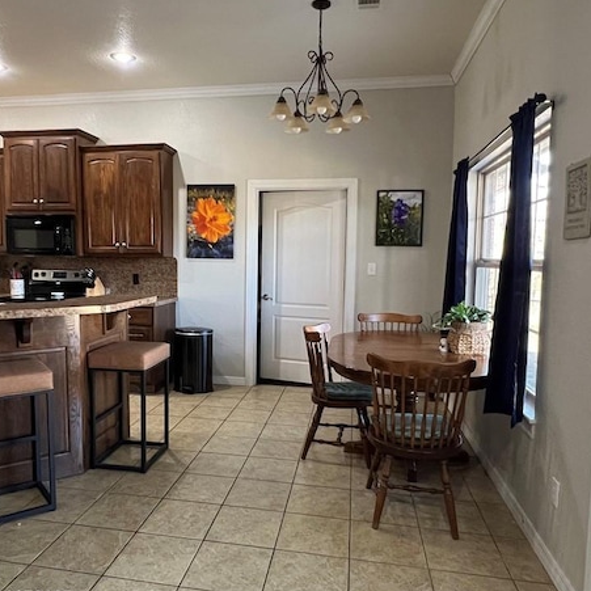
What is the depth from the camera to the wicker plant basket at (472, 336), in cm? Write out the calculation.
Opposite edges: (448, 338), (491, 338)
Actual span across the view ≈ 25.4 cm
Span in the image = 491 - 448 = 43 px
Focal length ≈ 480 px
Depth = focal length × actual span / span in the image = 480 × 25.4 / 43 = 283.5 cm
